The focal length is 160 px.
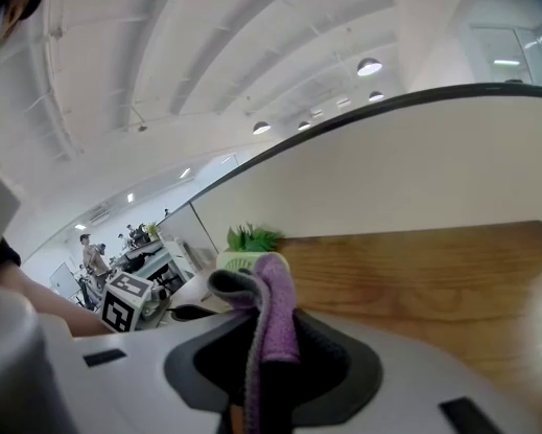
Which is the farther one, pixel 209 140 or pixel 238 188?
pixel 209 140

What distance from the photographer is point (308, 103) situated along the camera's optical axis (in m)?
4.561

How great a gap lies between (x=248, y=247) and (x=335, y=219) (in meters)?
0.269

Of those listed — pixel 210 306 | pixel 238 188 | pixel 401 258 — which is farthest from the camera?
pixel 238 188

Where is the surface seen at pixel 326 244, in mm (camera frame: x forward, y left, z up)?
(388, -143, -69)

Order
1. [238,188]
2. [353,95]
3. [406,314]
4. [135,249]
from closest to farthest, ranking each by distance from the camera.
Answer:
[406,314] → [238,188] → [135,249] → [353,95]

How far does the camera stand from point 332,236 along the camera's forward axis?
1.338 feet

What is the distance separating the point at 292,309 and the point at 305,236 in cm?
39.1

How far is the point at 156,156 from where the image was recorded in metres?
3.262

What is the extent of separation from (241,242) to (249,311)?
407mm

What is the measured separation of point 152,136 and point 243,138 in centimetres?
268.6

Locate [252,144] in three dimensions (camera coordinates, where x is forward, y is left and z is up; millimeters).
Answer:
(5119, 641, 2434)

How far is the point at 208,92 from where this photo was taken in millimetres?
3402

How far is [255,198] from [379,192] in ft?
1.198

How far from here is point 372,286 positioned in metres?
0.213

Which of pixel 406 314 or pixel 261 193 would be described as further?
pixel 261 193

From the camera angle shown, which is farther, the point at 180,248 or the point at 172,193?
the point at 172,193

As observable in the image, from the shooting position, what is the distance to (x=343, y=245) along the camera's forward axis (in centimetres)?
35.2

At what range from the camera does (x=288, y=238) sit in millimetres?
509

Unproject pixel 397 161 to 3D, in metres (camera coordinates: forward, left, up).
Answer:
(0.250, -0.244, 0.113)

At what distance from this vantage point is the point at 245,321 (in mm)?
78

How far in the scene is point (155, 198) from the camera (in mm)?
4285

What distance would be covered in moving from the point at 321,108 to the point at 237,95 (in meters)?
2.654
